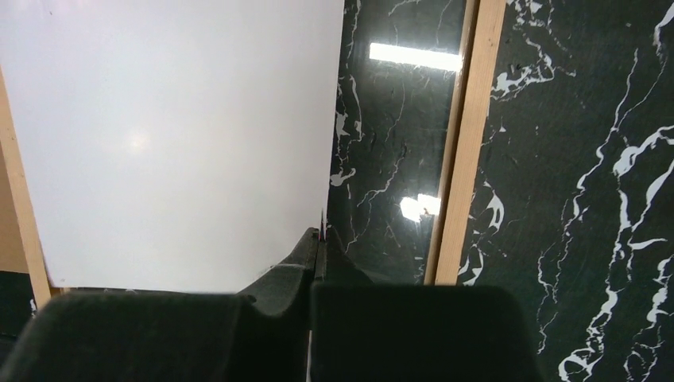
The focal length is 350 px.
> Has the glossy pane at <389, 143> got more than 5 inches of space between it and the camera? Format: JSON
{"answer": true}
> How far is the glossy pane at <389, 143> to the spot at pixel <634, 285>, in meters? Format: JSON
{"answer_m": 0.212}
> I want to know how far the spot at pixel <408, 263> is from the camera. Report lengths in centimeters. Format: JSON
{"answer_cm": 26.4}
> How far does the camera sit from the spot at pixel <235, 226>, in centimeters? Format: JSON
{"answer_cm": 25.6}
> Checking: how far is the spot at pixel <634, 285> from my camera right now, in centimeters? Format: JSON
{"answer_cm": 25.3}
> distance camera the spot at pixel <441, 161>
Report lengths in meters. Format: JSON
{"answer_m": 0.239}
